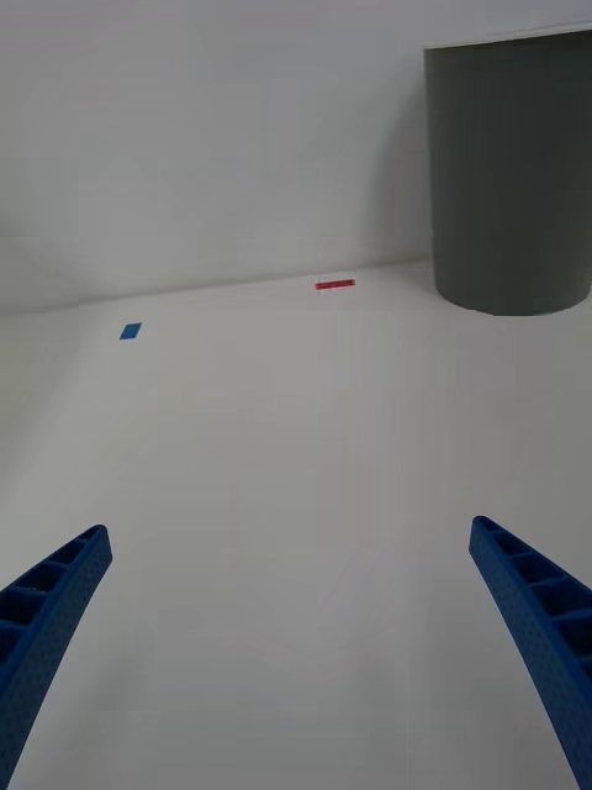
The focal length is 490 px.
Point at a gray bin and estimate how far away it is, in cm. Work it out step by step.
Position in the image: (511, 174)
Opposite edges: (508, 40), (508, 315)
Size in the image = 315 - 40 = 275 px
True size: about 22.8 cm
Distance from the camera = focal length * true size / size in the image = 490 * 22.8 / 275 = 40.6 cm
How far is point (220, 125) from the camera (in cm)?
52.1
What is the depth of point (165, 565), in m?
0.287
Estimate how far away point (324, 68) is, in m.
0.496
